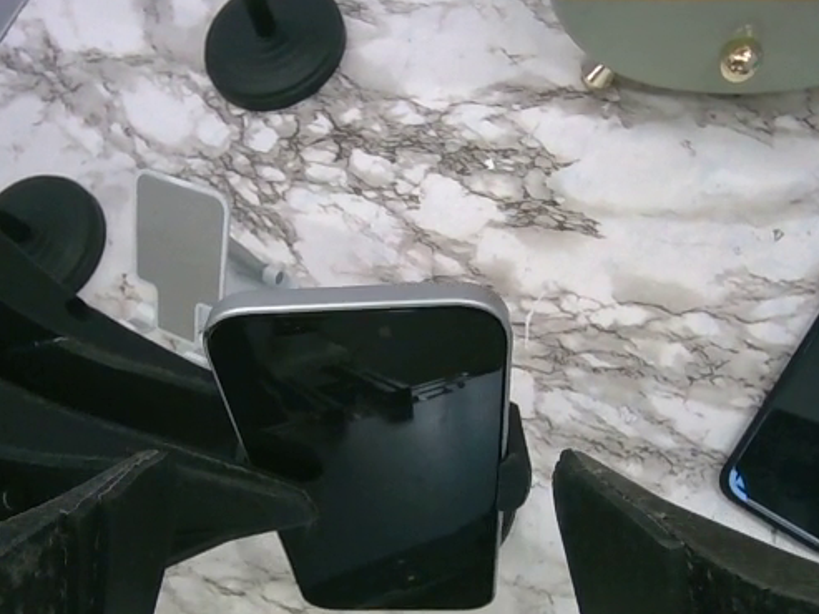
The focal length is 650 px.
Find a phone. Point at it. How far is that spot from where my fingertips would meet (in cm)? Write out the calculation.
Where the fingertips would meet: pixel (361, 470), depth ≈ 14.9 cm
Phone: pixel (366, 392), depth ≈ 15.5 cm
Ahead = object depth - fingertip depth = 15.5 - 14.9 = 0.6 cm
Right of the fingertips ≈ 0.1 cm
Down from the fingertips ≈ -1.8 cm
Total distance = √(ahead² + right² + down²) = √(0.6² + 0.1² + (-1.8)²) = 1.9 cm
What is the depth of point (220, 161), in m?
0.492
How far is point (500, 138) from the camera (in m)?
0.448
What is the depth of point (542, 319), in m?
0.411
